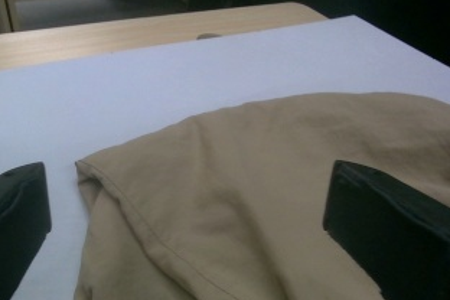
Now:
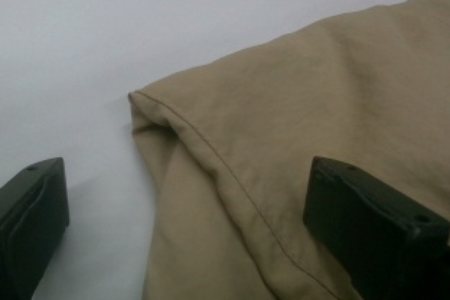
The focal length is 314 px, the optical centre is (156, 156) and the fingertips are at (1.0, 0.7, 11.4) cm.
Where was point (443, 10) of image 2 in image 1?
[260, 112]
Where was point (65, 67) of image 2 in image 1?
[35, 146]
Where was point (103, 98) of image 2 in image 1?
[59, 164]
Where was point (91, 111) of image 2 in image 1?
[52, 172]
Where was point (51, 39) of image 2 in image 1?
[26, 128]
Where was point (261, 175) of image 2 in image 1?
[154, 208]
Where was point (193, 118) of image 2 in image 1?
[107, 172]
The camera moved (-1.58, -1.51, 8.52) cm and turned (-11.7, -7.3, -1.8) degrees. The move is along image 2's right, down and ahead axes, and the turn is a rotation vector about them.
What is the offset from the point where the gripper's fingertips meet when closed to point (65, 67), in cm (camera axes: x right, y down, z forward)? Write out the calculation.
Match in image 1: (35, 146)
Lens distortion: small
With the camera's turn undone = (35, 146) rotated by (11.7, 7.3, 1.8) degrees = (78, 79)
Shift in x = 78 − 65 = 13 px
Pixels from centre = 78 − 156 = -78 px
Depth = (focal length × move right − pixels from centre × move ahead) / shift = (314 × (-1.58) − (-78) × 8.52) / 13 = (-496.12 − (-664.56)) / 13 = 168.44 / 13 = 13.0 cm
Right of the camera = (x − centre x) × depth / focal length = (65 − 156) × 13.0 / 314 = -3.8 cm
Down from the camera = (y − centre y) × depth / focal length = (67 − 156) × 13.0 / 314 = -3.7 cm
From the fingertips = (right, down, depth) − fingertips = (-3.8, -3.7, 13.0) − (1.0, 0.7, 11.4) = (-4.8, -4.4, 1.6) cm
If I closed now, would that point be between the fingertips? no
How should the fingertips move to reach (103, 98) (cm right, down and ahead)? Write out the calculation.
Match in image 1: (59, 164)
Lens distortion: small
With the camera's turn undone = (59, 164) rotated by (11.7, 7.3, 1.8) degrees = (101, 98)
Shift in x = 101 − 103 = -2 px, too small to triangulate
Depth by eye ≈ 12.8 cm
Right of the camera = (x − centre x) × depth / focal length = (103 − 156) × 12.8 / 314 = -2.2 cm
Down from the camera = (y − centre y) × depth / focal length = (98 − 156) × 12.8 / 314 = -2.4 cm
From the fingertips = (right, down, depth) − fingertips = (-2.2, -2.4, 12.8) − (1.0, 0.7, 11.4) = (-3.2, -3.1, 1.4) cm
If I closed now, would that point be between the fingertips? no
